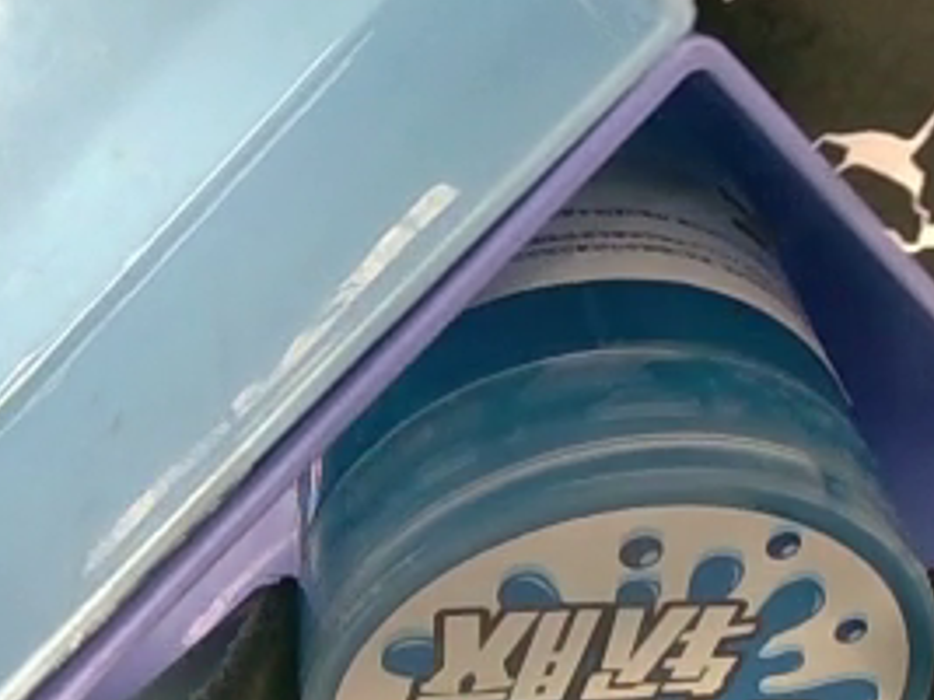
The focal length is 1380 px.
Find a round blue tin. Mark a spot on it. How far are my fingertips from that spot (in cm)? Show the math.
Where the fingertips would meet: pixel (627, 614), depth: about 14.9 cm
Round blue tin: pixel (624, 628), depth: about 12.2 cm
Forward = object depth - fingertip depth = 12.2 - 14.9 = -2.7 cm
Right of the fingertips: about 0.0 cm
Down from the fingertips: about -0.2 cm
Distance = sqrt(forward^2 + right^2 + down^2) = sqrt((-2.7)^2 + 0.0^2 + (-0.2)^2) = 2.7 cm
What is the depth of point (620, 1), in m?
0.124
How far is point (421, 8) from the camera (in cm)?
17.1
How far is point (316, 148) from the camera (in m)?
0.167
